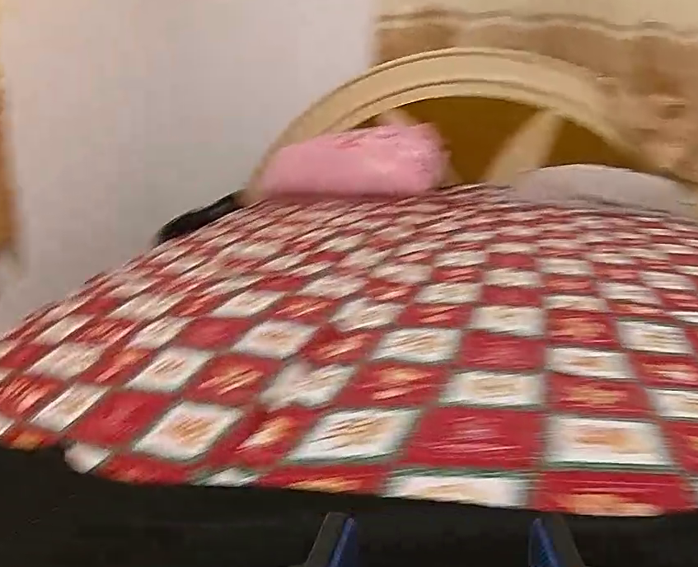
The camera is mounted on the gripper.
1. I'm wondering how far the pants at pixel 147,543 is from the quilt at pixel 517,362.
14.9 inches
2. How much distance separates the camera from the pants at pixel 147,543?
10.6 inches
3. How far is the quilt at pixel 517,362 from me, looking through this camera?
19.0 inches
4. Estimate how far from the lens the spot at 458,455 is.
12.2 inches
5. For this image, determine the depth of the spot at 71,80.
69.4 inches
